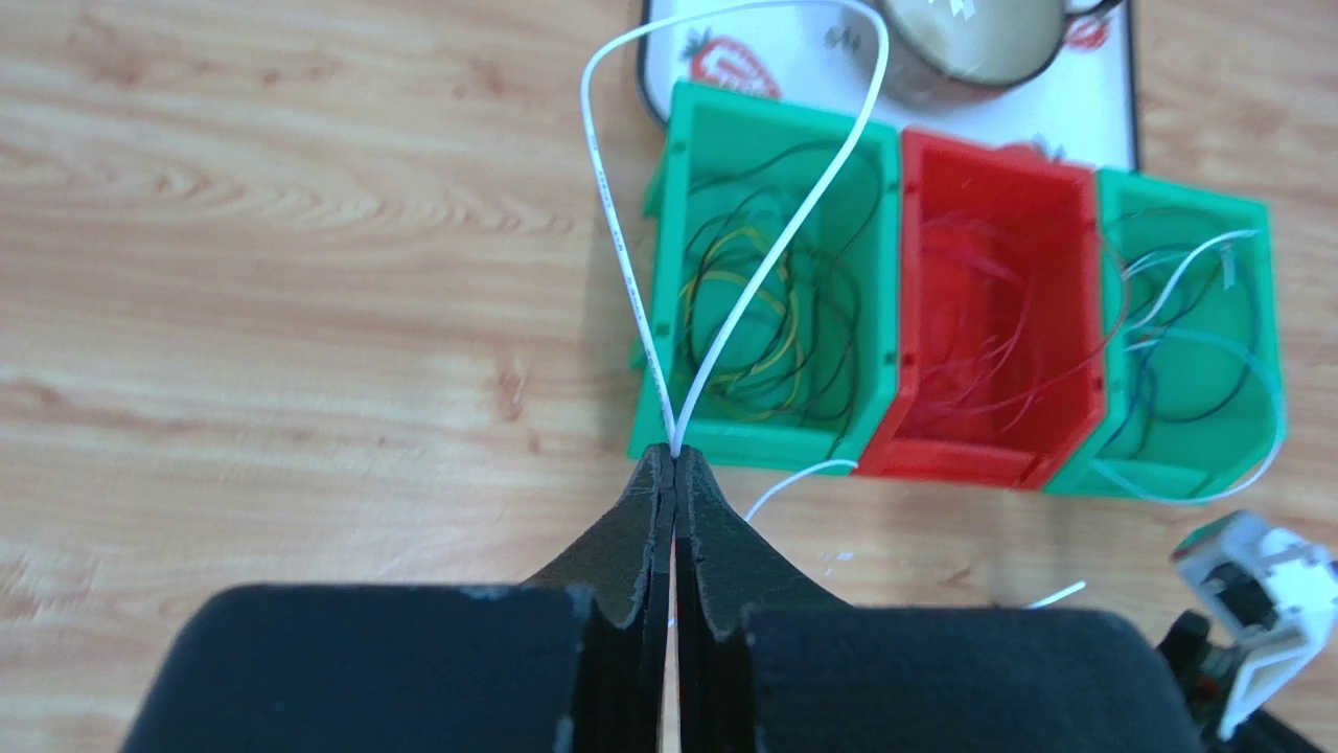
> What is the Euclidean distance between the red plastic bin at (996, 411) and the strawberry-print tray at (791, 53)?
Around 0.259m
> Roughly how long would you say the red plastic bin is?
Around 0.184m
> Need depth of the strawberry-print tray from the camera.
Around 0.429m
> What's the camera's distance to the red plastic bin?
Around 0.418m
